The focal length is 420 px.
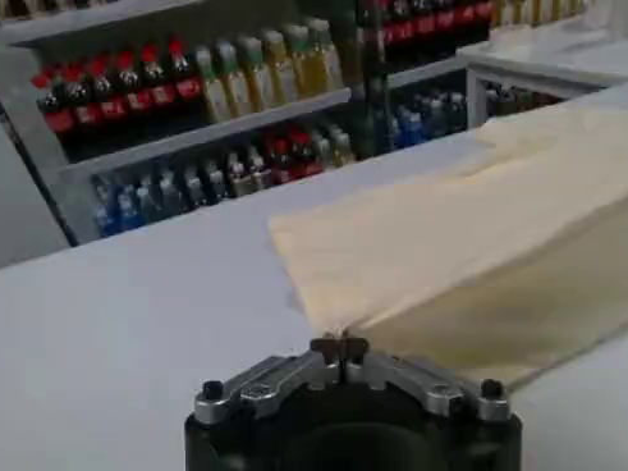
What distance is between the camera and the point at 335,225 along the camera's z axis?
1.574ft

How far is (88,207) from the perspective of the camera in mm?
1345

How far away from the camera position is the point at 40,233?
1853 millimetres

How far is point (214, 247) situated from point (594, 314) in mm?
371

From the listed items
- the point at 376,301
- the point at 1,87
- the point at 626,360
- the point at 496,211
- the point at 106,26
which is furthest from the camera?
the point at 106,26

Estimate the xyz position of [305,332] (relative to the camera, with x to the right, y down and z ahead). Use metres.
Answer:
(-0.007, 0.078, 0.342)

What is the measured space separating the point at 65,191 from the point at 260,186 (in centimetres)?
56.8

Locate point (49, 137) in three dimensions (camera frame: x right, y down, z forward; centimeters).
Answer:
(-74.4, -27.4, 117.9)

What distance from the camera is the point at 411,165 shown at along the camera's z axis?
0.58 meters

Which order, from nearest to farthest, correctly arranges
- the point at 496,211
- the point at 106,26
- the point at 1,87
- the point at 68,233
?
the point at 496,211
the point at 1,87
the point at 68,233
the point at 106,26

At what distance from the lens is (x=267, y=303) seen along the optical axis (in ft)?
1.26

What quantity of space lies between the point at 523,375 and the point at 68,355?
368mm

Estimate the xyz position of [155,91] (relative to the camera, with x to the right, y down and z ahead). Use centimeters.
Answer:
(-44.6, -40.4, 118.6)

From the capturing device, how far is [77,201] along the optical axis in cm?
128.7

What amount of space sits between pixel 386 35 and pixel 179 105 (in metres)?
0.66

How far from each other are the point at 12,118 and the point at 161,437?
1.09 metres

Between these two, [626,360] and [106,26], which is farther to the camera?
[106,26]

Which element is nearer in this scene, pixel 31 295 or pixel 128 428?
pixel 128 428

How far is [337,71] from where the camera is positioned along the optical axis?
1.30 m

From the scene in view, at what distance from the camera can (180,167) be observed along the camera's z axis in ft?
4.76

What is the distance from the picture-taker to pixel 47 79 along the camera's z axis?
1123mm

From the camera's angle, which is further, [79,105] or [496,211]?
[79,105]

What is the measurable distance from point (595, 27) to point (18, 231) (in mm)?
2203
